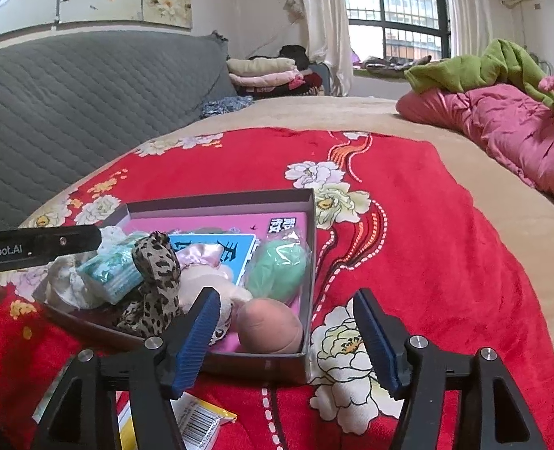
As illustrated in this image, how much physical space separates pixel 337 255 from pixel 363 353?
0.116 m

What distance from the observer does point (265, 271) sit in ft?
0.573

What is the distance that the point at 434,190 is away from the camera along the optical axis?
33.2 centimetres

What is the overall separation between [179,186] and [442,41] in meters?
3.795

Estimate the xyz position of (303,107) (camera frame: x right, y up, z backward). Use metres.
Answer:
(0.124, 0.571, -1.132)

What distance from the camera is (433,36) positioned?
2.202 meters

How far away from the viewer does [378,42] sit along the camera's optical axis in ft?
8.305

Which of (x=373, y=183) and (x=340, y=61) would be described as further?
(x=340, y=61)

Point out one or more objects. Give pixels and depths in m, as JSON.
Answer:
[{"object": "tan sponge", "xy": [271, 326], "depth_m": 0.126}]

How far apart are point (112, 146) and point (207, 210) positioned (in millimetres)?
700

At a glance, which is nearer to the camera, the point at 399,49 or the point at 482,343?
the point at 482,343

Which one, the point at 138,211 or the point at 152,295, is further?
the point at 138,211

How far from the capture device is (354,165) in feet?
1.396

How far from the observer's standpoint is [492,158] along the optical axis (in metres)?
0.483

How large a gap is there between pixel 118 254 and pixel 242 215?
0.183 m

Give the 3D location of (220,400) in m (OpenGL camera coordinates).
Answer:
(-0.039, -0.114, -0.134)

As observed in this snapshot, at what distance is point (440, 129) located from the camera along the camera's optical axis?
714mm

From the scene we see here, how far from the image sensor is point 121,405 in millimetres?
125
